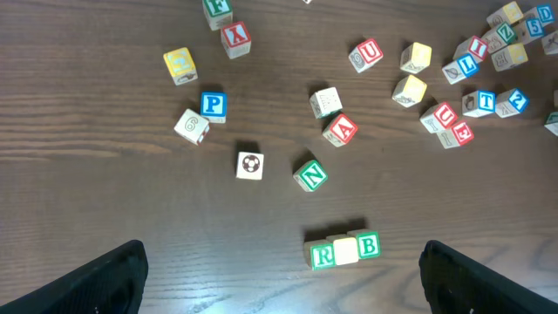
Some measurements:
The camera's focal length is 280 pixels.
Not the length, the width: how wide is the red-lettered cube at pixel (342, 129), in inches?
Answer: I'd estimate 1.3 in.
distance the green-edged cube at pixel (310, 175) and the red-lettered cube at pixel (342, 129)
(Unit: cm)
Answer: Best guess: 7.4 cm.
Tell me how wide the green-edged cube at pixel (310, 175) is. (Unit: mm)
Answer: I'd estimate 34 mm.
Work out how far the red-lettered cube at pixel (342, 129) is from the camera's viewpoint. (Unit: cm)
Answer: Approximately 36.7 cm.
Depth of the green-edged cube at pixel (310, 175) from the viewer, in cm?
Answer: The camera is 35.3 cm from the green-edged cube at pixel (310, 175).
